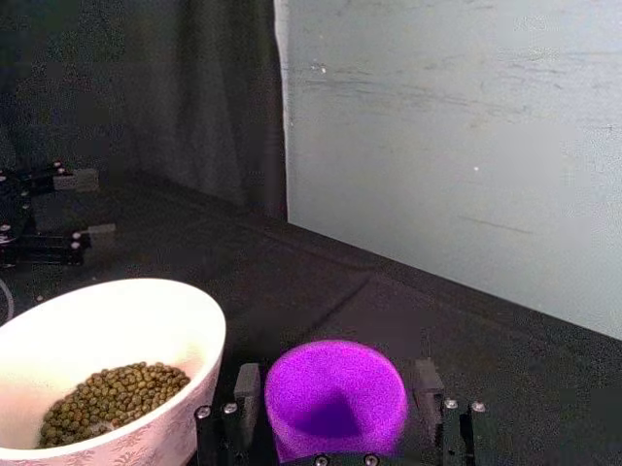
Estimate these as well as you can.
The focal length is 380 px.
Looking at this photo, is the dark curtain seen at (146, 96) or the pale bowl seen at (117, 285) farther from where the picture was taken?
the dark curtain

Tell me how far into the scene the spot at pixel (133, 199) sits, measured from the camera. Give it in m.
around 0.631m

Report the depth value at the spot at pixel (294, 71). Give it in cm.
around 80.6cm

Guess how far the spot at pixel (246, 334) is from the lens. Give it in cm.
around 33.6cm

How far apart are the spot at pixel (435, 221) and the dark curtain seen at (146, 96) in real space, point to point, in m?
around 0.607m

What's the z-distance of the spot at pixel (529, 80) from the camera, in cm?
around 55.0cm

